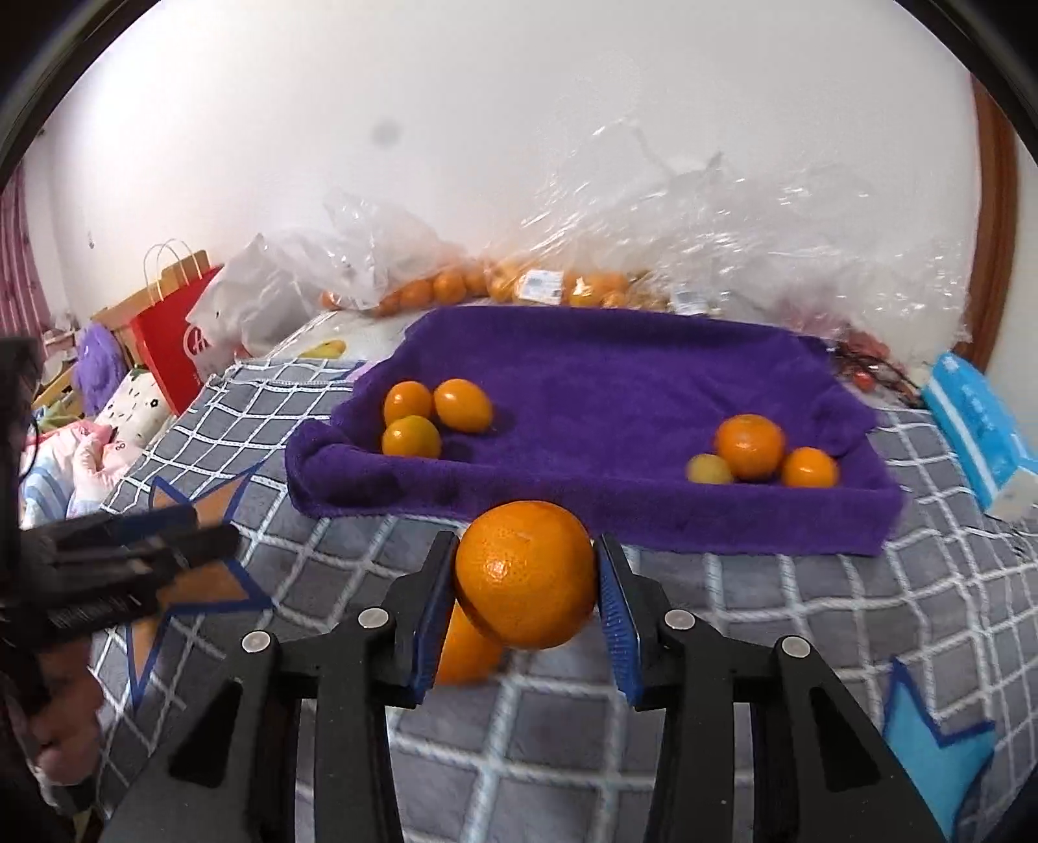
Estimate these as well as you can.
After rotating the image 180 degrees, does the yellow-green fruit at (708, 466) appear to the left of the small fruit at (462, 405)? Yes
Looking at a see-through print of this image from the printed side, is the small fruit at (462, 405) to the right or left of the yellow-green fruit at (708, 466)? Left
